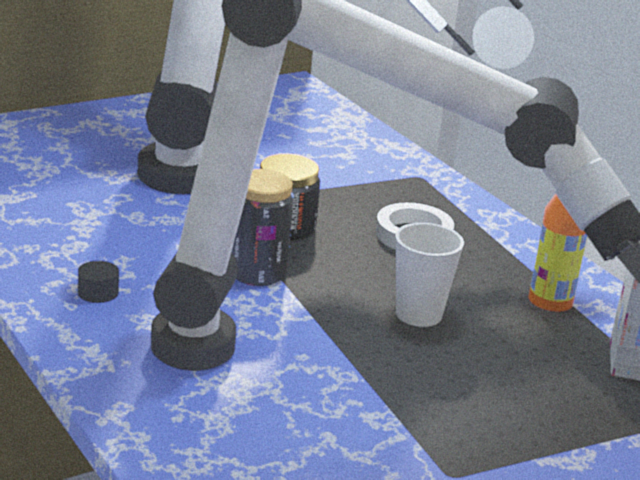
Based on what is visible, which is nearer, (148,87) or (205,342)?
(205,342)

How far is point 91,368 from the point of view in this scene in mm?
1461

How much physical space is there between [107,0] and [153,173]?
378 mm

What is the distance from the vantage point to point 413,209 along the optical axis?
1.839 m

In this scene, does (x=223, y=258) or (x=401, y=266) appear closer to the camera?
(x=223, y=258)

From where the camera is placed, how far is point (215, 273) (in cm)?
143.8

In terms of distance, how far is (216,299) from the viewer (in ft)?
4.680

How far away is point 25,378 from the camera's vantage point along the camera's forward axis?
7.625ft

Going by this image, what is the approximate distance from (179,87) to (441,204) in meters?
0.424

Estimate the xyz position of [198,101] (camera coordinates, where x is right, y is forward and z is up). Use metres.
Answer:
(-0.170, 1.805, 0.194)

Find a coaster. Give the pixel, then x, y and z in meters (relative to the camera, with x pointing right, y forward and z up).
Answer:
(503, 37), at (0.257, 1.808, 0.284)

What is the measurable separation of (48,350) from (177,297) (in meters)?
0.173

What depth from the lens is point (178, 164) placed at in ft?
6.130

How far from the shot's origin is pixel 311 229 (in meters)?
1.780

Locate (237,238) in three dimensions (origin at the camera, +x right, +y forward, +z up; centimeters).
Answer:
(-10.4, 162.9, 0.2)

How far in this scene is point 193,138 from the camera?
183.2 cm

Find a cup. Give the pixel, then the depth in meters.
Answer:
(425, 271), 1.555 meters

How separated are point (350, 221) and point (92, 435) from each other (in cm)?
60.7

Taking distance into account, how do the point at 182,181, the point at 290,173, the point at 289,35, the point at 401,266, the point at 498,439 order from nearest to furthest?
the point at 289,35 < the point at 498,439 < the point at 401,266 < the point at 290,173 < the point at 182,181
